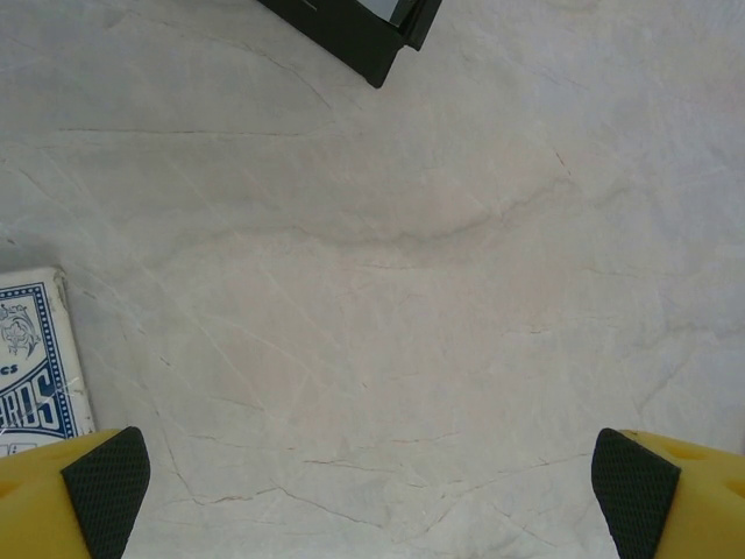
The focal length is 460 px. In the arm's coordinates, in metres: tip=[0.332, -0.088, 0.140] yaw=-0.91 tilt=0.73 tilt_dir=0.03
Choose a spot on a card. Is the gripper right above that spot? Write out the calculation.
Card: pixel (44, 410)
Going straight down, the gripper lands at: (238, 389)
Gap right in the image ≈ -0.069 m
Gap up in the image ≈ -0.001 m
Image right, in the arm's axes = (cos(yaw), sin(yaw)) = (cos(-0.91), sin(-0.91)) = (0.614, -0.790)
Image up, in the arm's axes = (-sin(yaw), cos(yaw)) = (0.790, 0.614)
Move = gap right × image right + gap up × image up = -0.069 × (0.614, -0.790) + (-0.001) × (0.790, 0.614) = (-0.043, 0.054) m
New position = tip + move = (0.332, -0.088) + (-0.043, 0.054) = (0.289, -0.034) m
Length of the move = √((-0.043)² + 0.054²) = 0.069 m
Lined up (within 0.02 m)? 0.069 ≥ 0.02, so no
